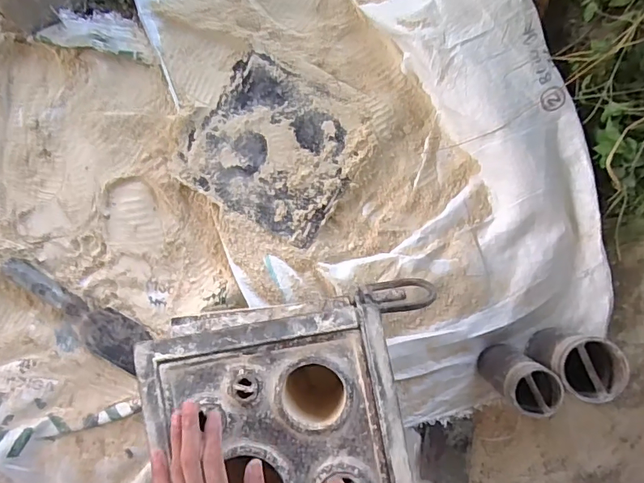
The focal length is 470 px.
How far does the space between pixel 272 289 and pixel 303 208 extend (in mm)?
122

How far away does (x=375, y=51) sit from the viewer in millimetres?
681

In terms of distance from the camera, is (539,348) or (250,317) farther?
(539,348)

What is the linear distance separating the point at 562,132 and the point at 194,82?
0.510 metres

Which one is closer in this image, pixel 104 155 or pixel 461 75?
pixel 461 75

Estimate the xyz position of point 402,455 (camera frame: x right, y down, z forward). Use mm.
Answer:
(74, 200, 439)

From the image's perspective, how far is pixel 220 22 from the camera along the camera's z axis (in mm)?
678

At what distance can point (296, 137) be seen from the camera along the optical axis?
667mm

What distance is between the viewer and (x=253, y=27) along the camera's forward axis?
68.3 cm

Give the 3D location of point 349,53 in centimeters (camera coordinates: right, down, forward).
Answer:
(3.9, -27.5, 68.7)

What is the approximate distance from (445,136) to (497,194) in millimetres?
109

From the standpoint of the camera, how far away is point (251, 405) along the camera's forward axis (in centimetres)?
44.7

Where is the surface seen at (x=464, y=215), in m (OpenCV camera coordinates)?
(0.196, -0.035, 0.658)

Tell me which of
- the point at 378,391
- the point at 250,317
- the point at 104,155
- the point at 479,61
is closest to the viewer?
the point at 378,391

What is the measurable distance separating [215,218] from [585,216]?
0.498 m

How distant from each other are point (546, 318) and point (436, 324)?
15.4cm

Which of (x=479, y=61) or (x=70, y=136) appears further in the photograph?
(x=70, y=136)

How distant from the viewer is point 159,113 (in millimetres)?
679

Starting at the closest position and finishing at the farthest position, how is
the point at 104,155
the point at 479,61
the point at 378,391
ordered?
the point at 378,391 < the point at 479,61 < the point at 104,155

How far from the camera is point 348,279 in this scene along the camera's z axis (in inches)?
25.39

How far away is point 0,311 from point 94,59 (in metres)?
0.405

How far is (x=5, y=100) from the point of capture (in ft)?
2.295

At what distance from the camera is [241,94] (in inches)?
26.60
